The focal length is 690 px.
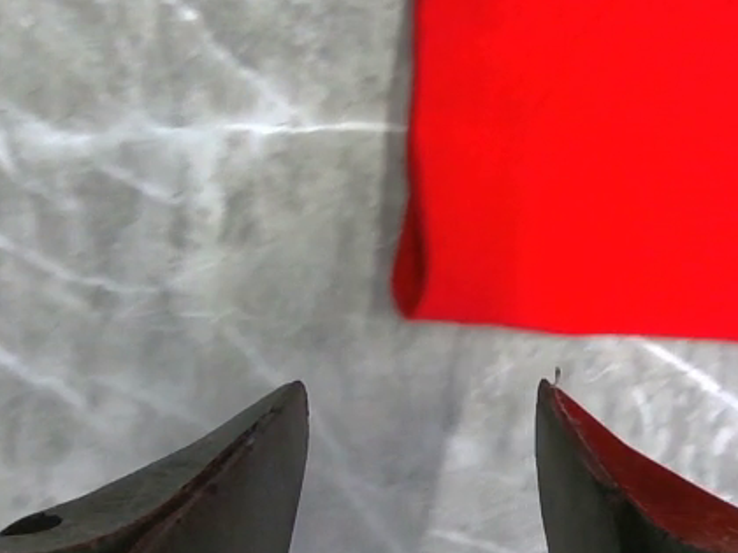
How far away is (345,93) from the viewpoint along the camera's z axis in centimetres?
15.2

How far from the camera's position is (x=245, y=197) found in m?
0.156

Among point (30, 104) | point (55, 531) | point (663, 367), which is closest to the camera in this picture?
point (55, 531)

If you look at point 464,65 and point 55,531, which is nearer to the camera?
point 55,531

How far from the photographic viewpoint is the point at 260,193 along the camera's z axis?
156 mm

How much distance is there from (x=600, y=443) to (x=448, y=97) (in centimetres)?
8.5

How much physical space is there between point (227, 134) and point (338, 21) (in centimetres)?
3.3

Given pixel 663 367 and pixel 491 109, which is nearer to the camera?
pixel 491 109

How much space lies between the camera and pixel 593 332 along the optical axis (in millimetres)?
181

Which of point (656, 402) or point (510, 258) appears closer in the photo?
point (510, 258)

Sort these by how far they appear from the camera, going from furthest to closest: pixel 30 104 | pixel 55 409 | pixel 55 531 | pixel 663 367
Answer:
1. pixel 663 367
2. pixel 55 409
3. pixel 30 104
4. pixel 55 531

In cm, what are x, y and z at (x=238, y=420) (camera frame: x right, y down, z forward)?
(-2.3, 2.6, 12.4)

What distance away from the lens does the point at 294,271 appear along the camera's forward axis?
0.535 ft

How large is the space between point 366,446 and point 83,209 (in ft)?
0.289

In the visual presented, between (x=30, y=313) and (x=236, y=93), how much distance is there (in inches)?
2.58

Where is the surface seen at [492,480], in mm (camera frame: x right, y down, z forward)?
(35, 58, 191)

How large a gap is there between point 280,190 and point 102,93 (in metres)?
0.039

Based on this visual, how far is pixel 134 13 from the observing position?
142 millimetres

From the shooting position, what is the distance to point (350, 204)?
0.160 m

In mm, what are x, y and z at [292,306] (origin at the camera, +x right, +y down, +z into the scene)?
(-18, 7, 166)

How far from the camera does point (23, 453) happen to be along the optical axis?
167mm

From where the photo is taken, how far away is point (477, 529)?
0.196 meters

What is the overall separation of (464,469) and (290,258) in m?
0.077
